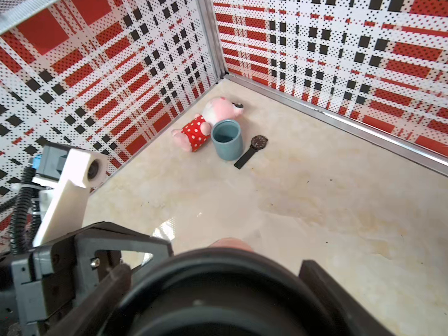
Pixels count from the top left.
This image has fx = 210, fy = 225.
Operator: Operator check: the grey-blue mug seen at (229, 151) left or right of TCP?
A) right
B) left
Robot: A
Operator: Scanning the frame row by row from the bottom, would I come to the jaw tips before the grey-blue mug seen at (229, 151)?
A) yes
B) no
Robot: A
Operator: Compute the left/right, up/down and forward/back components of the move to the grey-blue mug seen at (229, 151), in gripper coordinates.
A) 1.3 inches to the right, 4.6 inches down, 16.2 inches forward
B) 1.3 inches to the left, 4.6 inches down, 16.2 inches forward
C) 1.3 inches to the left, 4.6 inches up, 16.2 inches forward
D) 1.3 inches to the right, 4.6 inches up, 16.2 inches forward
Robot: A
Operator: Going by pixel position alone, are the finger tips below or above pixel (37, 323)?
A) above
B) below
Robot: A
